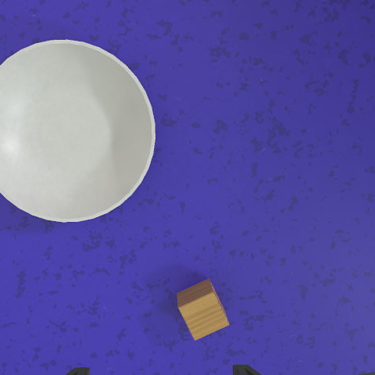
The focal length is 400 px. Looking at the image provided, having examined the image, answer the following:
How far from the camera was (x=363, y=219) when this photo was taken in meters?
0.40

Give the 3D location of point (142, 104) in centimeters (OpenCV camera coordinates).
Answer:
(-3.9, -7.1, 34.2)

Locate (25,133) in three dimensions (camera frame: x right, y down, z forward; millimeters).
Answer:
(-151, -51, 362)

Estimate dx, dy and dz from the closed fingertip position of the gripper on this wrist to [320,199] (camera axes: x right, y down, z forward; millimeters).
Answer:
(136, -46, 268)

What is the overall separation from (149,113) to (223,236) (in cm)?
14.1

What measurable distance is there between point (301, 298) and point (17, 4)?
1.274 feet

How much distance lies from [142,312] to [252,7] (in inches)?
12.11

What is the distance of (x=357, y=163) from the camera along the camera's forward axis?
0.39 metres

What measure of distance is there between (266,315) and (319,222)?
0.11 m

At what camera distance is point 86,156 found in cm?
36.9

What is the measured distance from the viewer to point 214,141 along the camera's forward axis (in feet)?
1.24

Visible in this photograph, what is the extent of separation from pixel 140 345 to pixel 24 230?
0.537 feet

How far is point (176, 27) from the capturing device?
1.195 feet

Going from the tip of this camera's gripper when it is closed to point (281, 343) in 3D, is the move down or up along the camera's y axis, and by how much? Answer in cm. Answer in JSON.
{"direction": "down", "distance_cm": 10.0}

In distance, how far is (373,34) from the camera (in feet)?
1.23

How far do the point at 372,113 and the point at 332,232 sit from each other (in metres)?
0.12

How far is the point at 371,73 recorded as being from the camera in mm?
380

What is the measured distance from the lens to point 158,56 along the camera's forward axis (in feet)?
1.20

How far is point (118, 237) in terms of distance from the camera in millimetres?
385

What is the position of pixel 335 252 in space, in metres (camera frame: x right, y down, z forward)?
(0.145, 0.063, 0.399)
